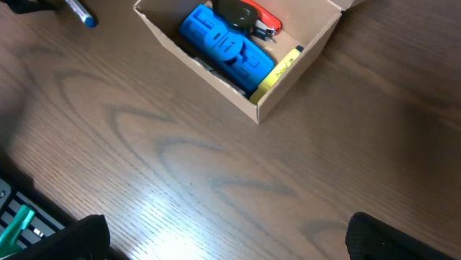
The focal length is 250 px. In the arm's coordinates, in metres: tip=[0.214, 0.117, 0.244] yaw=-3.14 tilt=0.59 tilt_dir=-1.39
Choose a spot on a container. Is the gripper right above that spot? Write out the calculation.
Container: at (309, 20)
Spot straight below the gripper: (248, 194)
Gap right in the picture ≈ 0.080 m
Gap up in the picture ≈ 0.217 m
Picture right, in the arm's axes = (cos(yaw), sin(yaw)) = (cos(-3.14), sin(-3.14)) = (-1.000, -0.002)
Picture up, in the arm's axes = (-sin(yaw), cos(yaw)) = (0.002, -1.000)
Move = gap right * picture right + gap up * picture up = 0.080 * (-1.000, -0.002) + 0.217 * (0.002, -1.000) = (-0.080, -0.217) m
Goal = tip + move = (0.214, 0.117) + (-0.080, -0.217) = (0.134, -0.100) m
Distance to move = sqrt((-0.080)^2 + (-0.217)^2) = 0.231 m
Lined up (within 0.02 m)? 0.231 >= 0.02, so no
